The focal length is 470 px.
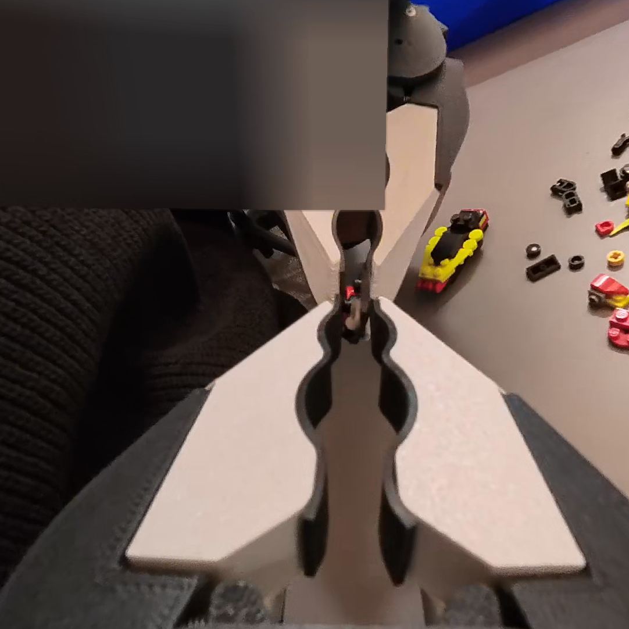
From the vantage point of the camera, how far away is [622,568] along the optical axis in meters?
0.057

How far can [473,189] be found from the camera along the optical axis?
0.319m

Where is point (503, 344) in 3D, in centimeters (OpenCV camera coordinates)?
(9.7, 1.6, 22.9)

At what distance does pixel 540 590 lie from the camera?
0.056 m

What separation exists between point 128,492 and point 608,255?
23.9cm

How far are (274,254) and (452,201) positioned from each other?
5.98 inches

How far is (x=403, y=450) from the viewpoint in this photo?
0.258ft

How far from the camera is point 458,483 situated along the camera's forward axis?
71 millimetres

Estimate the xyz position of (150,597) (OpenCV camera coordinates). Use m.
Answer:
(-0.020, 0.036, 0.060)

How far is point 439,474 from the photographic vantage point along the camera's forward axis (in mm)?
73

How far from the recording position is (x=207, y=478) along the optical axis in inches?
3.00

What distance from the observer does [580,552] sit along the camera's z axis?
0.060 metres

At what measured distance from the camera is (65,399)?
19.4 centimetres

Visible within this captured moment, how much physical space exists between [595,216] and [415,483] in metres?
0.240

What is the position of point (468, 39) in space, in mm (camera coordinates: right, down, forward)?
(150, -262, 453)
